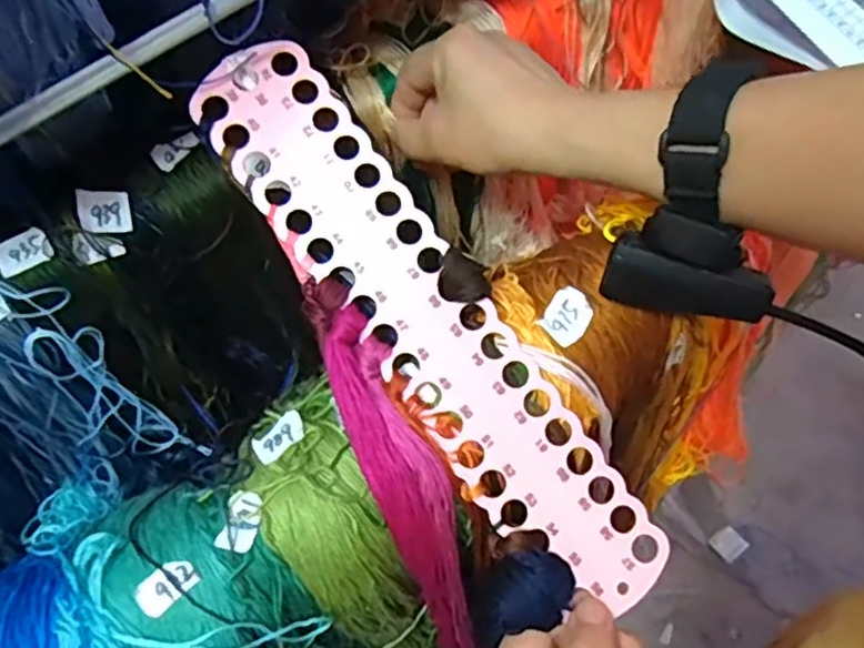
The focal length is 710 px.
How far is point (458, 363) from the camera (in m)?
0.309
